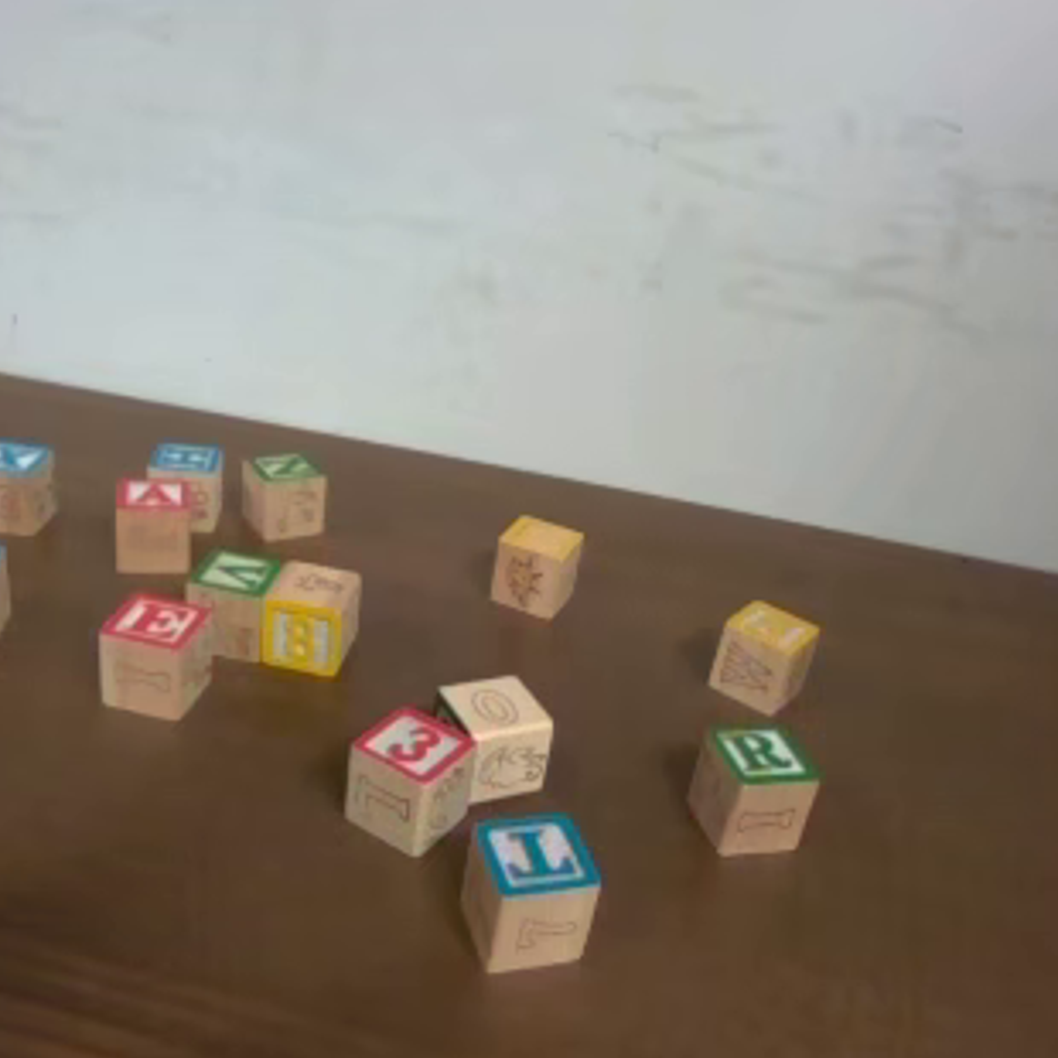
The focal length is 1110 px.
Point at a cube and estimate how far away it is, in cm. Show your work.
Location: (534, 882)
Edge pixels: (530, 817), (530, 967)
Size in the image = 967 − 817 = 150 px
Real size ≈ 4.2 cm
Depth = focal length × real size / size in the image = 1110 × 4.2 / 150 = 31.1 cm
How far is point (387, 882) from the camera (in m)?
0.341
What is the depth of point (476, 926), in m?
0.321
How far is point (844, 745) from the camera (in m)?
0.439
